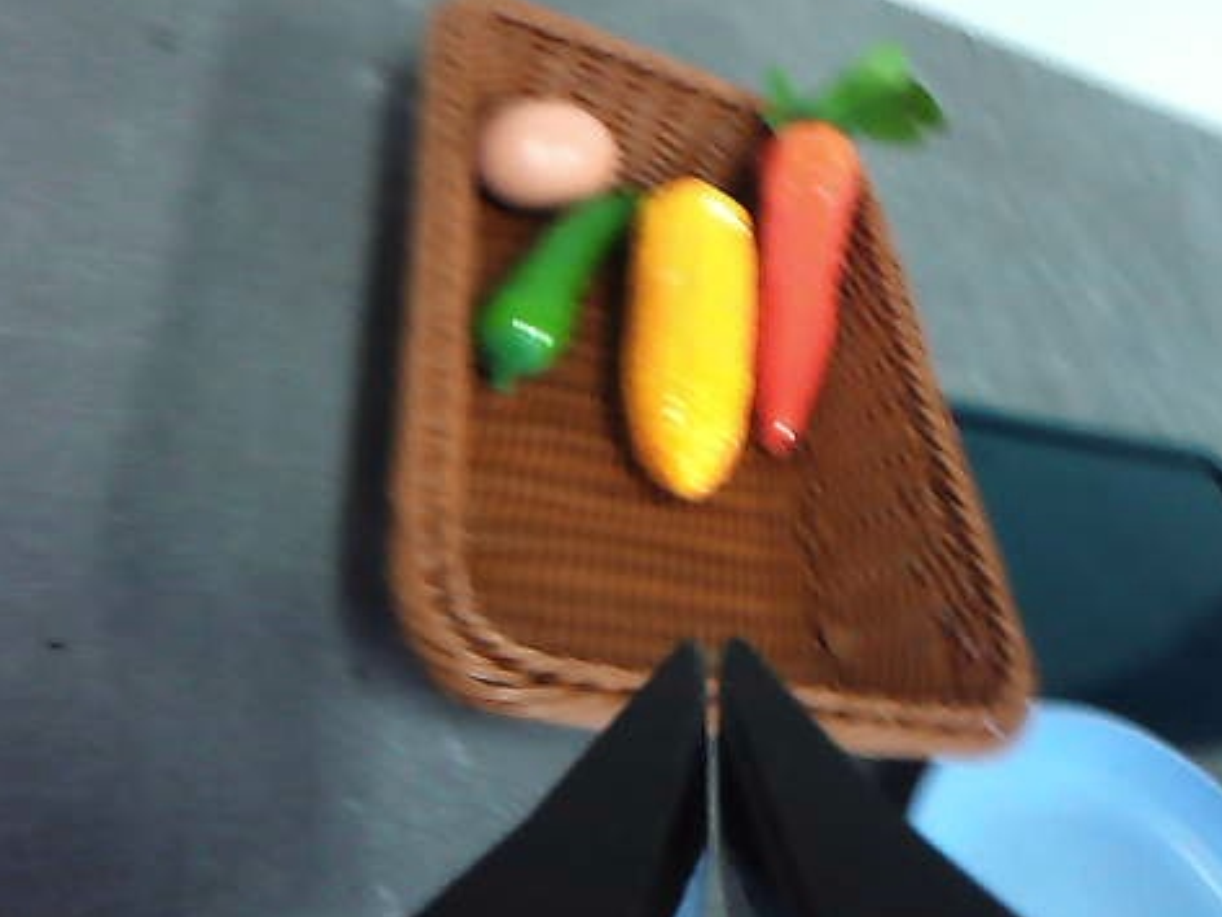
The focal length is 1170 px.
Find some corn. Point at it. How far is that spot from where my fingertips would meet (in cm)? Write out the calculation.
Where the fingertips would meet: pixel (722, 672), depth ≈ 12.3 cm
Corn: pixel (689, 325), depth ≈ 39.8 cm
Forward = object depth - fingertip depth = 39.8 - 12.3 = 27.5 cm
Right of the fingertips ≈ -0.9 cm
Down from the fingertips ≈ -5.2 cm
Distance = sqrt(forward^2 + right^2 + down^2) = sqrt(27.5^2 + (-0.9)^2 + (-5.2)^2) = 28.0 cm
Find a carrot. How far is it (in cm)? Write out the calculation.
Location: (811, 180)
Edge pixels: (819, 392), (860, 60)
Apparent size = sqrt((860 - 819)^2 + (392 - 60)^2) = 335 px
Real size ≈ 13.9 cm
Distance from the camera = focal length * real size / apparent size = 1170 * 13.9 / 335 = 48.5 cm
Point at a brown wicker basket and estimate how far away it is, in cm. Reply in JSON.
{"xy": [552, 571], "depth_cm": 36.2}
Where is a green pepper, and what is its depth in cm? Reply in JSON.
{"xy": [524, 325], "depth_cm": 38.1}
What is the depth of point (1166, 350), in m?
0.685
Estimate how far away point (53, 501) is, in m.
0.314
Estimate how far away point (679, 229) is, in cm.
42.5
